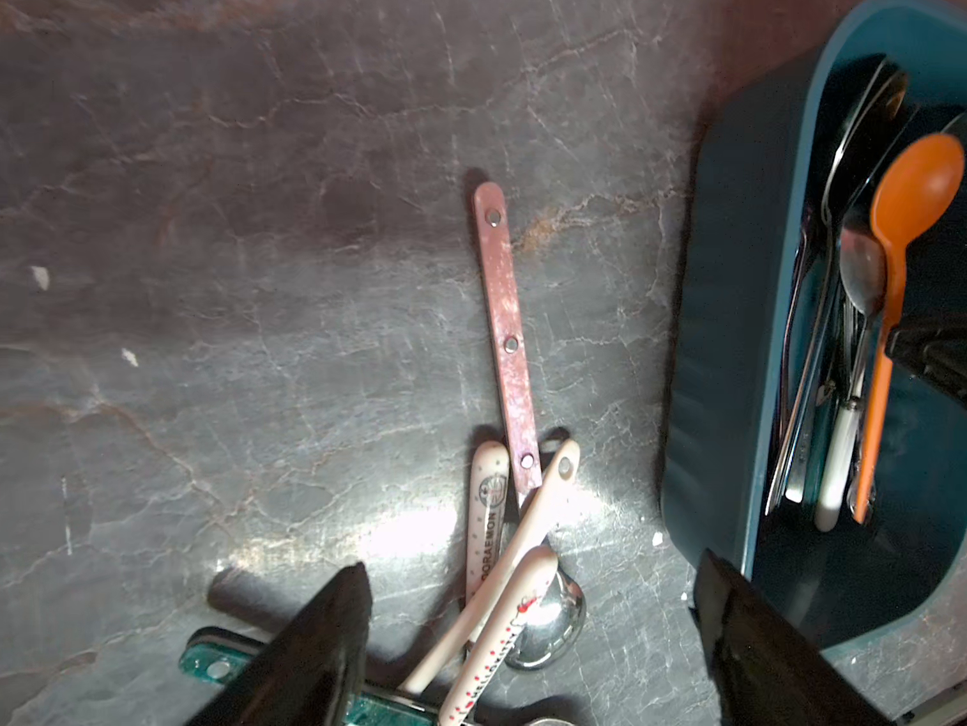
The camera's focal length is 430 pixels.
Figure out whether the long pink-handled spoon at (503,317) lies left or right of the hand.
Left.

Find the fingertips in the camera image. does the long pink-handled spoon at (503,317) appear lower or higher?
Higher.

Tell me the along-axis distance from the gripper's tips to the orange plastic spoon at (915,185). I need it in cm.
14.5 cm.

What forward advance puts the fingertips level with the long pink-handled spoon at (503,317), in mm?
90 mm.

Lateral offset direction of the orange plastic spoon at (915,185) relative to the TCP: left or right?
Right.

